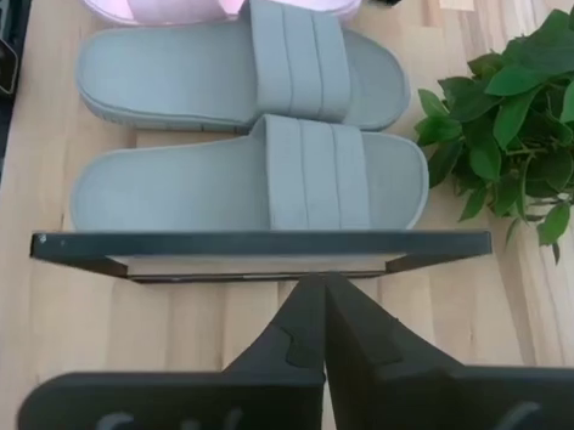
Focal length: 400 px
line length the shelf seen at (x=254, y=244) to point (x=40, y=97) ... 32 centimetres.
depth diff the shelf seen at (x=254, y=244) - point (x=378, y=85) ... -15 centimetres.
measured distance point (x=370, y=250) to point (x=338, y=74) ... 16 centimetres.
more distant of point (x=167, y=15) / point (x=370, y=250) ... Point (x=167, y=15).
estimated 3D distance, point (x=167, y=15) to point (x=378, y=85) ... 18 centimetres.
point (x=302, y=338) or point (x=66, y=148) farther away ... Point (x=66, y=148).
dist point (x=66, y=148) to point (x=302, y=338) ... 36 centimetres.
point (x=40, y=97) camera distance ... 37 centimetres.
